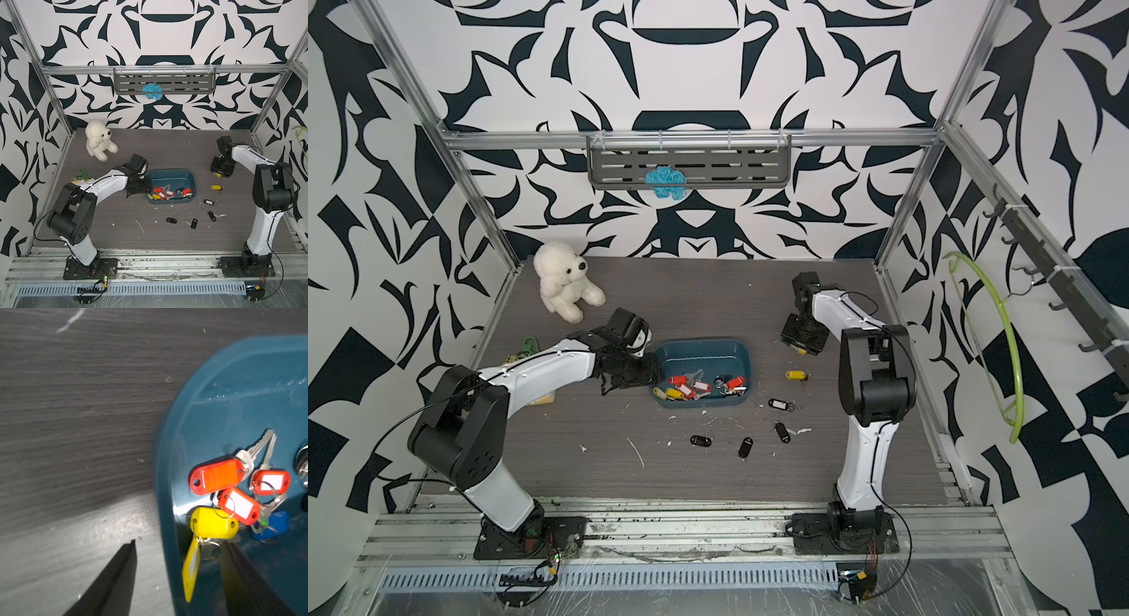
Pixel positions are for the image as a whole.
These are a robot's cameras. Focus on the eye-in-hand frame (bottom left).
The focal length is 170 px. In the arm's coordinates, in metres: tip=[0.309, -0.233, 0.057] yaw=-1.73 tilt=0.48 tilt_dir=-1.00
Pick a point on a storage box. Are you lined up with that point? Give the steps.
Storage box: at (271, 387)
Spot straight below the gripper: (173, 555)
Error right in the picture ≈ 0.100 m
Error up in the picture ≈ 0.096 m
Picture right, in the arm's axes = (cos(yaw), sin(yaw)) = (cos(-1.73), sin(-1.73)) = (-0.159, -0.987)
Picture up, in the arm's axes = (-sin(yaw), cos(yaw)) = (0.987, -0.159)
Move = error right × picture right + error up × picture up = 0.100 × (-0.159, -0.987) + 0.096 × (0.987, -0.159) = (0.079, -0.114) m
New position = tip + move = (0.309, -0.233) + (0.079, -0.114) = (0.388, -0.347) m
Distance to move = √(0.079² + (-0.114)²) = 0.139 m
Lined up (within 0.02 m)? 0.139 ≥ 0.02, so no
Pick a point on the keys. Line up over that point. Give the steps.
Keys: at (239, 491)
Spot straight below the gripper: (173, 555)
Error right in the picture ≈ 0.070 m
Error up in the picture ≈ 0.015 m
Picture right, in the arm's axes = (cos(yaw), sin(yaw)) = (cos(-1.73), sin(-1.73)) = (-0.159, -0.987)
Picture up, in the arm's axes = (-sin(yaw), cos(yaw)) = (0.987, -0.159)
Move = error right × picture right + error up × picture up = 0.070 × (-0.159, -0.987) + 0.015 × (0.987, -0.159) = (0.004, -0.071) m
New position = tip + move = (0.309, -0.233) + (0.004, -0.071) = (0.313, -0.304) m
Distance to move = √(0.004² + (-0.071)²) = 0.071 m
Lined up to begin with (within 0.02 m)? 0.071 ≥ 0.02, so no
